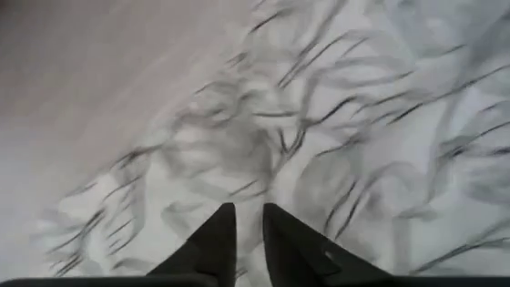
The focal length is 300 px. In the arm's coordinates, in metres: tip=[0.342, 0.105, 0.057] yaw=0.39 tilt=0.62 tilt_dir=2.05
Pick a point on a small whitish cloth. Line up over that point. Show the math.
Small whitish cloth: pixel (344, 128)
Going straight down, the gripper lands at: (246, 228)
Gap right in the image ~ 0.057 m
Gap up in the image ~ 0.055 m
Image right, in the arm's axes = (cos(yaw), sin(yaw)) = (cos(0.39), sin(0.39)) = (0.925, 0.380)
Image up, in the arm's axes = (-sin(yaw), cos(yaw)) = (-0.380, 0.925)
Move = gap right * image right + gap up * image up = 0.057 * (0.925, 0.380) + 0.055 * (-0.380, 0.925) = (0.032, 0.073) m
Target = tip + move = (0.342, 0.105) + (0.032, 0.073) = (0.374, 0.178) m
Distance to move = sqrt(0.032**2 + 0.073**2) = 0.080 m
Lined up already (within 0.02 m)? 0.080 >= 0.02, so no
